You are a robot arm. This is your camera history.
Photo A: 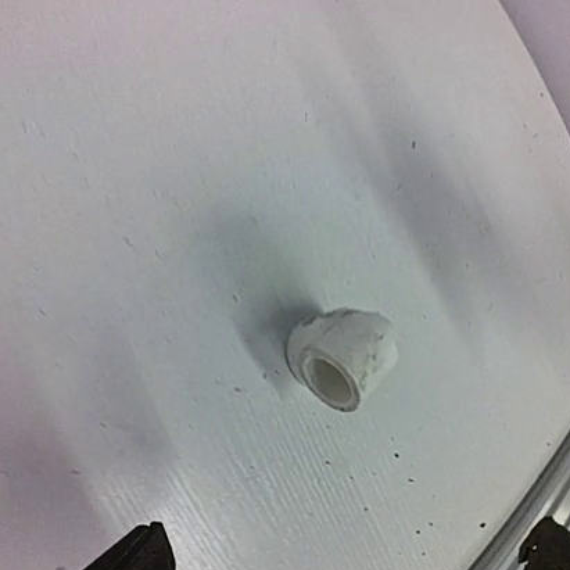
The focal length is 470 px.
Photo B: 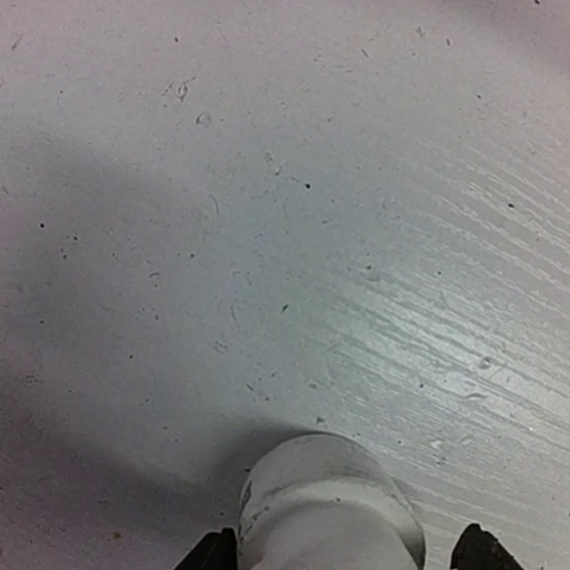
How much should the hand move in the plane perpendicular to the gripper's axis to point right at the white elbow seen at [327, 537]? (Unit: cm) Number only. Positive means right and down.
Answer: -0.5, -2.3
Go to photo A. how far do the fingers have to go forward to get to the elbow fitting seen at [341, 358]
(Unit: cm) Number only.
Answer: 9.9
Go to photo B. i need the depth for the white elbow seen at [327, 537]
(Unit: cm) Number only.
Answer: 7.1
